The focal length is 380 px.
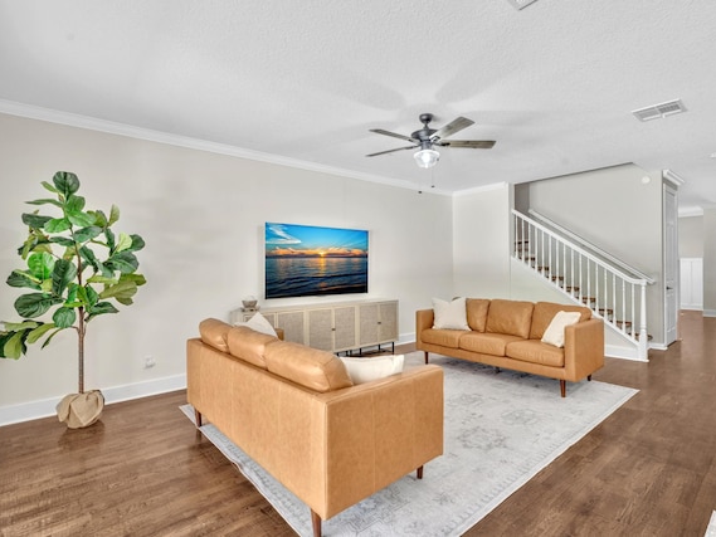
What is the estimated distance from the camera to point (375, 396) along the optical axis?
1916mm

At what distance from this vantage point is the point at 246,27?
7.58 feet

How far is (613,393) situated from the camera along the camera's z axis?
148 inches

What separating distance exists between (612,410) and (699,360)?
9.18ft

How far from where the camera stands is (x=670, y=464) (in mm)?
2423

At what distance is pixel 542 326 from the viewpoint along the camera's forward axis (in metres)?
4.31

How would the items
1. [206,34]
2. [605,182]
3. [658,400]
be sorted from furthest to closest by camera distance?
[605,182]
[658,400]
[206,34]

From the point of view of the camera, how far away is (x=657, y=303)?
5574mm

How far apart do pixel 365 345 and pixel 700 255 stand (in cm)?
986

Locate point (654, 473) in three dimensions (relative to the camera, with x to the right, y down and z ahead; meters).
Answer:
(1.86, 1.28, 2.33)

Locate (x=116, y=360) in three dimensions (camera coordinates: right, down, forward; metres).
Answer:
(-2.38, 0.91, 3.86)

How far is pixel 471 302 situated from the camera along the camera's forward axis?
5.07m

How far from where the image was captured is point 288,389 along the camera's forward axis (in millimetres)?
1954

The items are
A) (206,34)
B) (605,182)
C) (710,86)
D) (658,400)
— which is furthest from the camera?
(605,182)

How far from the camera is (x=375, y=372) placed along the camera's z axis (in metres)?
2.12

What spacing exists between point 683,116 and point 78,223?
212 inches

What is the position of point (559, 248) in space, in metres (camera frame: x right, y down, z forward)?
(3.47, -0.35, 6.46)

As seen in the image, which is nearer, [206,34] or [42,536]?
[42,536]

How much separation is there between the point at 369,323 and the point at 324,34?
12.4ft

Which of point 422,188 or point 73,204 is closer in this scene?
point 73,204

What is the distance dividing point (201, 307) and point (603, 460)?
397cm

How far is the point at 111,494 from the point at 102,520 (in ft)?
0.80

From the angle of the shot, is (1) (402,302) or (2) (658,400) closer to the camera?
(2) (658,400)
